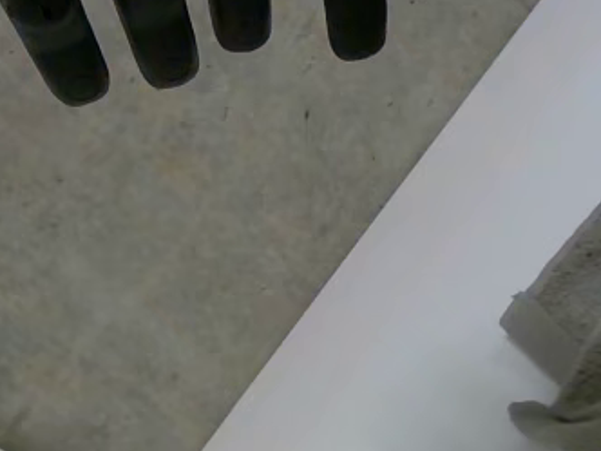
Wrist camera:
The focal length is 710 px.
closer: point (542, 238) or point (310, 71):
Point (542, 238).
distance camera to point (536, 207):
16.0 inches.
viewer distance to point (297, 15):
22.9 inches.
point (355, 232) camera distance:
24.1 inches.
